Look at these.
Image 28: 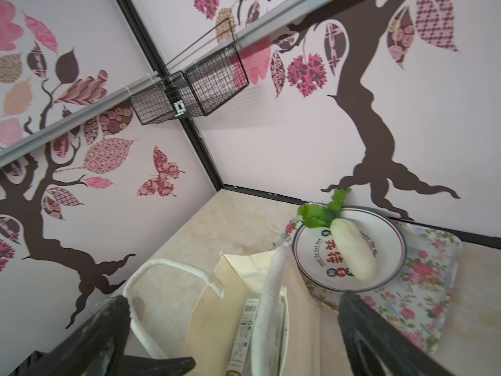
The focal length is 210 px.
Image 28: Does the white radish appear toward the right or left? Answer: Right
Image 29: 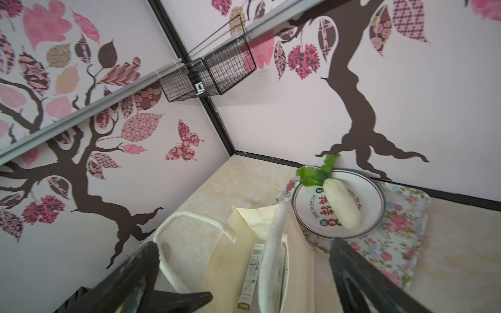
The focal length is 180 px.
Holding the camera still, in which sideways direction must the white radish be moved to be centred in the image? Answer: Left
